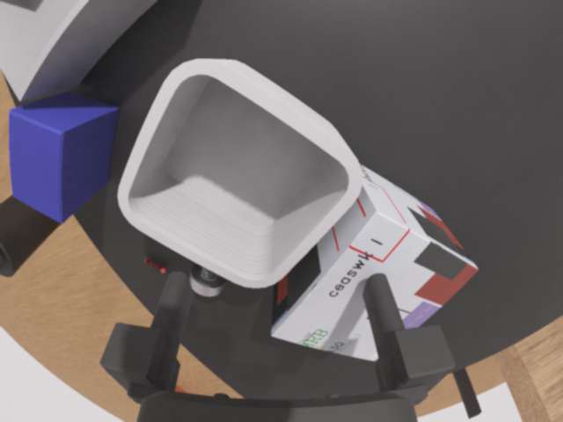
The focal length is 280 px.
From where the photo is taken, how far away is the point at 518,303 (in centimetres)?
28.0

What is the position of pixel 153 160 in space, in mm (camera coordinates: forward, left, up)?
(149, 75, 30)

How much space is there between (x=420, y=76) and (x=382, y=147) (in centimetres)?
5.7

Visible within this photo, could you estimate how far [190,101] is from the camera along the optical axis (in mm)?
149

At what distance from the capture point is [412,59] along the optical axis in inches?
5.87

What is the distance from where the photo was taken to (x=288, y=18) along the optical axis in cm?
14.0

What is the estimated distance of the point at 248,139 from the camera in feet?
0.582

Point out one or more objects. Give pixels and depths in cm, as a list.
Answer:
- bin [237, 172]: 18.9 cm
- block [60, 152]: 11.7 cm
- bolt [206, 281]: 21.3 cm
- box [361, 251]: 13.1 cm

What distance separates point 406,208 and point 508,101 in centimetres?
13.3

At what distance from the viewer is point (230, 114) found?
0.554 feet

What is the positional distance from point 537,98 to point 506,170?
0.233ft

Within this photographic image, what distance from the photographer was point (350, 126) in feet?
0.573

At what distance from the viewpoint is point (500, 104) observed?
0.517 feet

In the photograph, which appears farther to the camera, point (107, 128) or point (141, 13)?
point (107, 128)

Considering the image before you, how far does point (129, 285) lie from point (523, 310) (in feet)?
1.748

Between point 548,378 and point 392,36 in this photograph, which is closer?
point 392,36

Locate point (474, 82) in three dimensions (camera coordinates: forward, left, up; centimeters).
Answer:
(15.2, -13.9, 9.3)
